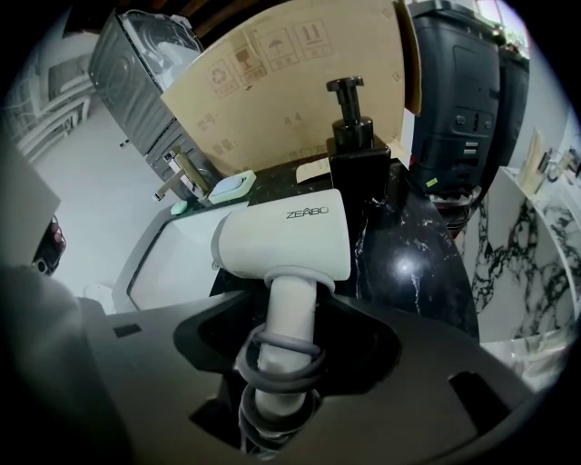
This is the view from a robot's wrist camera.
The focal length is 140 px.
If you measured straight from the black soap dispenser @ 355,146 to the spot at 259,168 with a ruler, what would you get?
(A) 7 centimeters (B) 60 centimeters (C) 14 centimeters (D) 29 centimeters
(D) 29 centimeters
Depth to the black soap dispenser @ 355,146, please.
(A) 18 centimeters (B) 13 centimeters
(B) 13 centimeters
i need the depth for the spot at 272,128
(A) 3 centimeters (B) 6 centimeters (C) 26 centimeters (D) 13 centimeters
(C) 26 centimeters
How far does the camera sit from the spot at 375,247?
(A) 12 centimeters (B) 22 centimeters
(A) 12 centimeters
Where along the depth axis is the spot at 308,319, counting from the camera?
(A) 8 centimeters (B) 2 centimeters (C) 4 centimeters (D) 16 centimeters
(A) 8 centimeters
Taking the spot at 321,128 as the closer one, how much farther is the spot at 259,168?
(A) 74 centimeters (B) 39 centimeters (C) 11 centimeters (D) 21 centimeters
(C) 11 centimeters
What is the depth value of the spot at 185,208?
(A) 40 centimeters (B) 10 centimeters (C) 20 centimeters
(A) 40 centimeters
